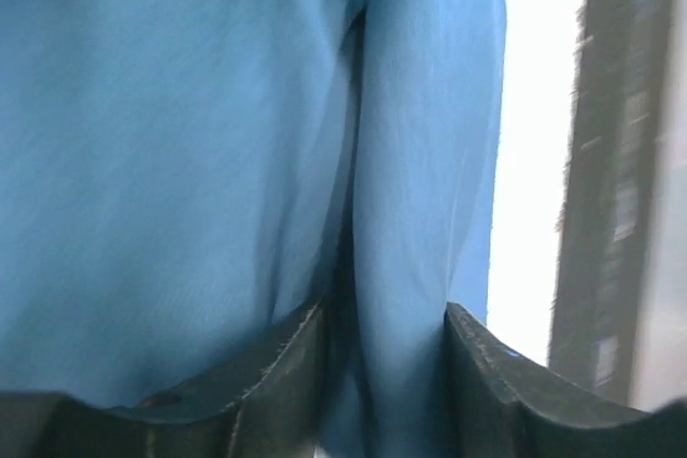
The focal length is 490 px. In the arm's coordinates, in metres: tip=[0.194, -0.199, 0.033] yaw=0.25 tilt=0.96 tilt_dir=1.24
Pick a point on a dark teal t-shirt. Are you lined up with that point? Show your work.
Dark teal t-shirt: at (176, 151)
Spot straight below the gripper: (383, 312)
Error right in the image ~ -0.057 m
Error up in the image ~ 0.046 m
Image right, in the arm's axes = (cos(yaw), sin(yaw)) = (cos(0.25), sin(0.25)) = (0.969, 0.247)
Image up, in the arm's axes = (-sin(yaw), cos(yaw)) = (-0.247, 0.969)
Move = error right * image right + error up * image up = -0.057 * (0.969, 0.247) + 0.046 * (-0.247, 0.969) = (-0.067, 0.030) m
Goal = tip + move = (0.194, -0.199) + (-0.067, 0.030) = (0.127, -0.169) m
Length of the move = sqrt((-0.067)**2 + 0.030**2) = 0.073 m
Lined up (within 0.02 m)? 0.073 >= 0.02, so no
